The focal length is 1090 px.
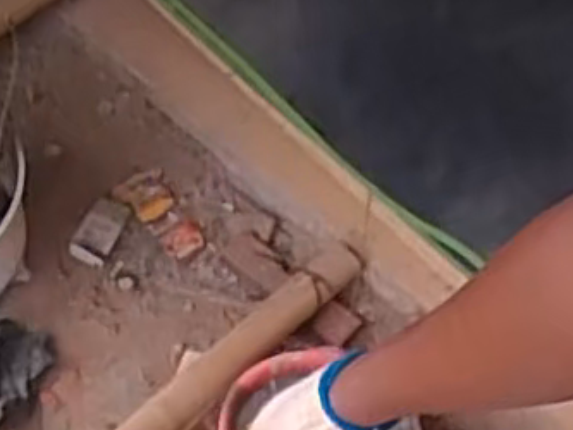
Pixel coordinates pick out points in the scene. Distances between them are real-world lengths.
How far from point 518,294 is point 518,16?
1.335 meters

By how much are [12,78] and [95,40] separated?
147mm

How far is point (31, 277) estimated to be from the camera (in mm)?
1616

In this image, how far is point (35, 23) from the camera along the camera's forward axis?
170.8cm

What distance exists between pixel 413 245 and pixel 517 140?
0.234m

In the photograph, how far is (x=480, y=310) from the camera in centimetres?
60.2

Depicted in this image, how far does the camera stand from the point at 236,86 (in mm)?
1701

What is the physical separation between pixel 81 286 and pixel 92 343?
9.0 centimetres

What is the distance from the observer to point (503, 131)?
1678 mm

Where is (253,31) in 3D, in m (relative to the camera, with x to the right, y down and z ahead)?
(-0.051, -0.287, 1.713)

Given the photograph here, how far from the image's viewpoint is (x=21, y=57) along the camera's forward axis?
1.691 metres

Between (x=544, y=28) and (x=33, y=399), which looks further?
(x=544, y=28)

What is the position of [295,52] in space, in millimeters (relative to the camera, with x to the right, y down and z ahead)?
(13, -254, 1711)

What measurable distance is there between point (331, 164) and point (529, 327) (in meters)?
1.059

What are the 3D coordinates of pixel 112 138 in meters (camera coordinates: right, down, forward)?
(-0.275, -0.121, 1.723)

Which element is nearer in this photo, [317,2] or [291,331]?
[291,331]

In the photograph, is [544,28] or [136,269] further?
[544,28]

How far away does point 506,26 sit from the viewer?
1.814m

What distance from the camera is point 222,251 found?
1.655 meters

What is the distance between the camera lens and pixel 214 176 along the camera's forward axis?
1.702 metres

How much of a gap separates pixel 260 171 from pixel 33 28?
0.425 meters
